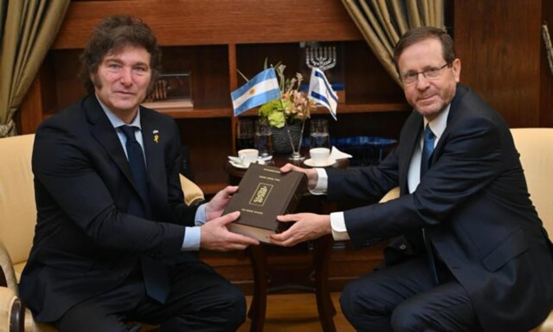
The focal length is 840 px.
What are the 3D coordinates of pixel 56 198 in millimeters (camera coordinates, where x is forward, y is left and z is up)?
(2594, 677, -99)

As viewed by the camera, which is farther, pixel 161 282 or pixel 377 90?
pixel 377 90

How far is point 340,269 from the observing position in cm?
413

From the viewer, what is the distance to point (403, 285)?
2832 millimetres

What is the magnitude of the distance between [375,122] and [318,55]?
18.5 inches

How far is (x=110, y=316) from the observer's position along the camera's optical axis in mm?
2568

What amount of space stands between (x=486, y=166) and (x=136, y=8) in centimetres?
194

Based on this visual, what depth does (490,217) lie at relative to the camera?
8.57 ft

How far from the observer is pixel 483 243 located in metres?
2.60

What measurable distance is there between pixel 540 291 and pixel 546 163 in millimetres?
644

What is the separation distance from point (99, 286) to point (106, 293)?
3 cm

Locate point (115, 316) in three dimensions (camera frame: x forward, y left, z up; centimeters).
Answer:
(260, 50, -46)

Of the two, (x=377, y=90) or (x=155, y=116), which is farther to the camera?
(x=377, y=90)

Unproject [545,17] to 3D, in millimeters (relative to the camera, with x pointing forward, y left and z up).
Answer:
(3838, -1224, 675)

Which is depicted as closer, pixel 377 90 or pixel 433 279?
pixel 433 279

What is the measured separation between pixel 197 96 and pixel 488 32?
1.46 m

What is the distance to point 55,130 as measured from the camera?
2.61 meters

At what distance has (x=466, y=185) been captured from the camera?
260cm

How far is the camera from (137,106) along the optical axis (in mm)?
2785

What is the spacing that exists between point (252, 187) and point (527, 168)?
1.04 meters

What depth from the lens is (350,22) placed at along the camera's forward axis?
389cm
